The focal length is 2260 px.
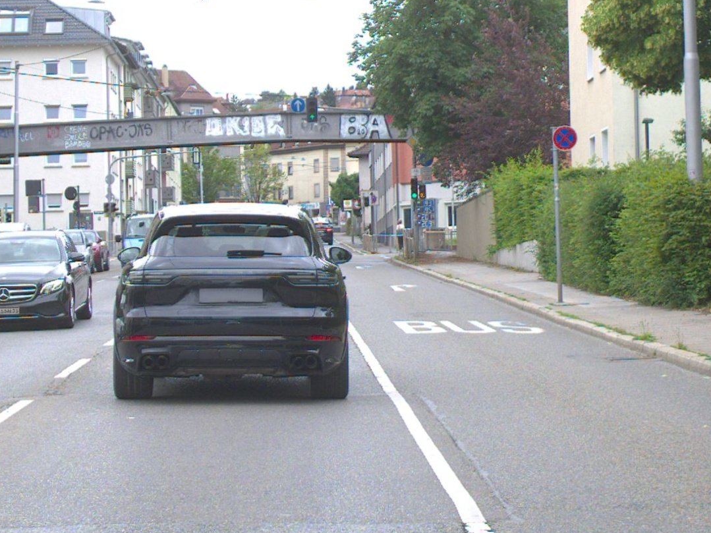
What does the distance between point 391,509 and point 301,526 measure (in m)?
0.69

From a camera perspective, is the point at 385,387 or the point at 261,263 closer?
the point at 261,263

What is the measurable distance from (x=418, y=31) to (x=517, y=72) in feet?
13.1

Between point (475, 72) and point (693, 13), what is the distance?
1328 inches

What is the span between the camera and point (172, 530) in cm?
1131

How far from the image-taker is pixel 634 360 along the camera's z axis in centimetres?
2468

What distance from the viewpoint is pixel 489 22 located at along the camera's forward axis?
76055 millimetres

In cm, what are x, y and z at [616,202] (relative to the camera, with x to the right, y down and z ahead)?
(463, -113, 4018)

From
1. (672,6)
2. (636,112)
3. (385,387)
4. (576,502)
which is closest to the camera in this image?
(576,502)

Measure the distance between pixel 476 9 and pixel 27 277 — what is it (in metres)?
43.3

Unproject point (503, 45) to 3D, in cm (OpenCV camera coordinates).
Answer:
(498, -742, 7621)

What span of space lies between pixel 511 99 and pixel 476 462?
59031 millimetres

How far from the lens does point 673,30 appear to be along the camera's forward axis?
4366 centimetres

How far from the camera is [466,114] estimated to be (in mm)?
73720

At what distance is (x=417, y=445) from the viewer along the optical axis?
1525 cm

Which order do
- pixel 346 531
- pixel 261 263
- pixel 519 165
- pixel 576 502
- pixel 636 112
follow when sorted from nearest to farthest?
pixel 346 531 → pixel 576 502 → pixel 261 263 → pixel 636 112 → pixel 519 165

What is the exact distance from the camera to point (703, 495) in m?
12.4

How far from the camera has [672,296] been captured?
34.7 m

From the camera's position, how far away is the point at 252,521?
1153cm

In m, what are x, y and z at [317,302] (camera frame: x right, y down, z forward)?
(-0.30, 0.28, 17.85)

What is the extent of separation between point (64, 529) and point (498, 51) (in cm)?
6634

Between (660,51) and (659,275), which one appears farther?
(660,51)

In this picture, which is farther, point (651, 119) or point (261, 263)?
point (651, 119)
